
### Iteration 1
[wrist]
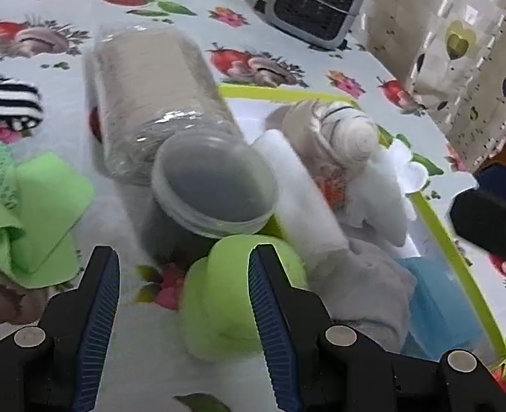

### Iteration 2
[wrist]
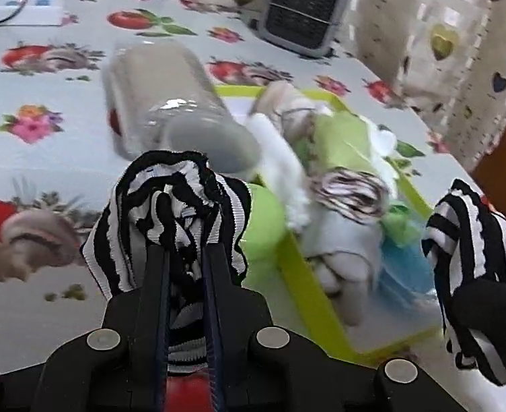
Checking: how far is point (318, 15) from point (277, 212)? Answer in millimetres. About 417 millimetres.
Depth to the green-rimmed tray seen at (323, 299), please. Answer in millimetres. About 250 millimetres.
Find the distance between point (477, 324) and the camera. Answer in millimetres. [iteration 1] About 241 millimetres.
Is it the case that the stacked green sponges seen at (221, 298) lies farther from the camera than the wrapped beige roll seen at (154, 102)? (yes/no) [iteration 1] No.
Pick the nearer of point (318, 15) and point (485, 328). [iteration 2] Point (485, 328).
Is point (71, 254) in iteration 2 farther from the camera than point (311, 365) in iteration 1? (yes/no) Yes.
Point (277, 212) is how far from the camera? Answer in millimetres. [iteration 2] About 253 millimetres.
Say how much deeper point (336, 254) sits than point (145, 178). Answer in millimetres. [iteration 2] About 141 millimetres.
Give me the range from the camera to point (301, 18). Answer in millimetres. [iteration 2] About 563 millimetres.
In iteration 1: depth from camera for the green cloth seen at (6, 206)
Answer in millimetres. About 204 millimetres.
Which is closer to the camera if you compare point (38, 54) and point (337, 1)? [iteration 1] Point (38, 54).
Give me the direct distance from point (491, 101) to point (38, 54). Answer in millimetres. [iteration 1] About 976 millimetres.
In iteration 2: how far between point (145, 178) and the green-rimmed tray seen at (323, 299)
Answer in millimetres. About 161 millimetres.
